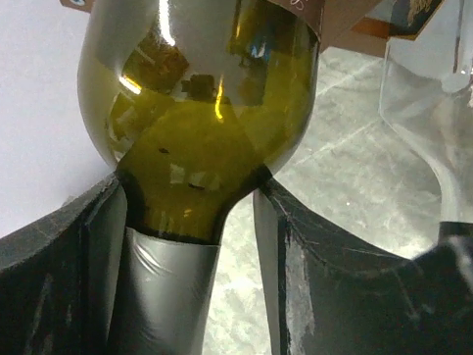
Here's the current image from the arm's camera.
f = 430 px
The separation between the fingertips and the bottle seen at (196, 76) measures 5 centimetres.
